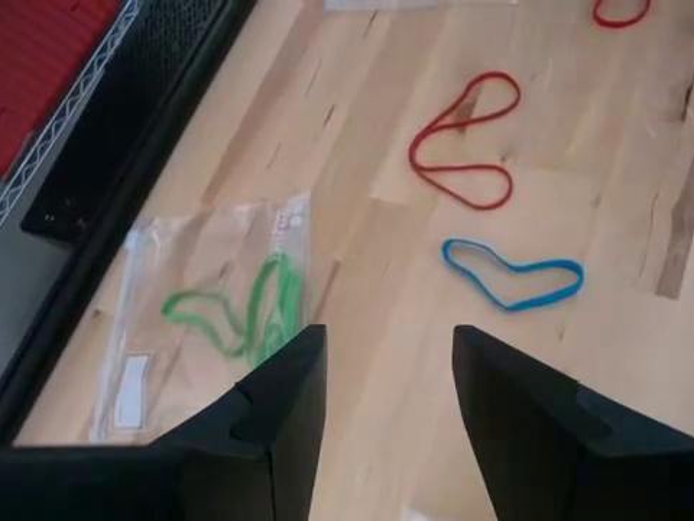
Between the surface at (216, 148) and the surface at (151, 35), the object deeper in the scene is the surface at (151, 35).
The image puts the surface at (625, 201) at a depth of 24.9 centimetres.
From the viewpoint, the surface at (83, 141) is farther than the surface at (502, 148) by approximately 39.9 centimetres.
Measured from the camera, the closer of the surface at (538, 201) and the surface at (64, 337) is the surface at (538, 201).
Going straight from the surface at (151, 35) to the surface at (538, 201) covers 70.0 centimetres.
